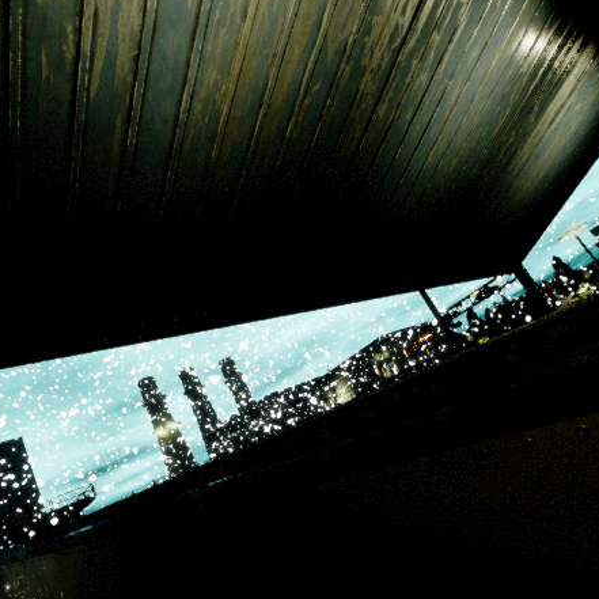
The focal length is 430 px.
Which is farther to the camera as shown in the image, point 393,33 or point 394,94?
point 394,94

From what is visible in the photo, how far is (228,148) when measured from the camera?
4.79m

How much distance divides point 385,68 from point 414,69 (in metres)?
0.63

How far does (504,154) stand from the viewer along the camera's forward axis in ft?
31.7

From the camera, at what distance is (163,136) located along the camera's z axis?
4187 mm

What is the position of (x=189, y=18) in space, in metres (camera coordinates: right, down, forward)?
(-0.95, -2.32, 3.80)

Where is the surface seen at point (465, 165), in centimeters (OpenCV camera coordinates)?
(303, -246, 876)

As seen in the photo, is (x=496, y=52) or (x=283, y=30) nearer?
(x=283, y=30)

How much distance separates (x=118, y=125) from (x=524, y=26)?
666cm

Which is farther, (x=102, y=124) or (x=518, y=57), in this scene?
(x=518, y=57)

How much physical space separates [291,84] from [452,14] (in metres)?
2.67

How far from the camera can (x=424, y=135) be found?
724 centimetres

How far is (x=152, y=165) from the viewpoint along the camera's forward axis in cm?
426

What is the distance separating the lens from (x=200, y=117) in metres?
4.35

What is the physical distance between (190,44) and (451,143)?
5.34m

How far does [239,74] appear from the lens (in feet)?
14.5

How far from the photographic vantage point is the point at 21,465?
3259cm

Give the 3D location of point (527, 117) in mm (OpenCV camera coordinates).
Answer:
(4395, -3500, 9398)

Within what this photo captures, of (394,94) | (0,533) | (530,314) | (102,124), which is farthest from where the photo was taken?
(530,314)

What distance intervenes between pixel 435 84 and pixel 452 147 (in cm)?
160

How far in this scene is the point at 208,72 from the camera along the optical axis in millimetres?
4169

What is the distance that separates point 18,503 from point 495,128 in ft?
129

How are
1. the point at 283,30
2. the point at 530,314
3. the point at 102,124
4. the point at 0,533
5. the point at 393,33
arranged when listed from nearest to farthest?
the point at 102,124 < the point at 283,30 < the point at 393,33 < the point at 0,533 < the point at 530,314
